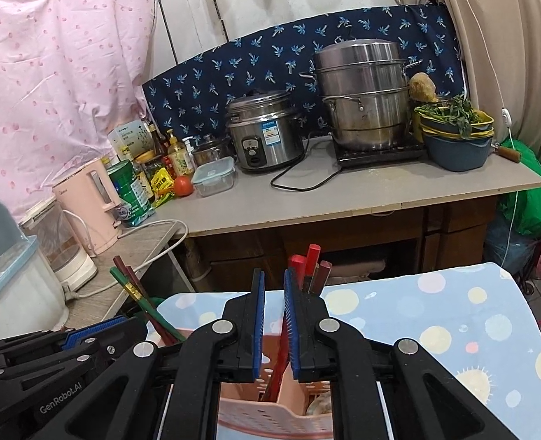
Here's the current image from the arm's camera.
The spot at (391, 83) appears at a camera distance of 22.5 inches.
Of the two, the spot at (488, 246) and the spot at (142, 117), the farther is the spot at (142, 117).
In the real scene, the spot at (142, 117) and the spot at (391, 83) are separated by 44.1 inches, point to point.
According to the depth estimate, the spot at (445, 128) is 19.6 inches from the camera.
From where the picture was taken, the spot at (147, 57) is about 39.4 inches away.
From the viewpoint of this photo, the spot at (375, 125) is 25.1 inches away.
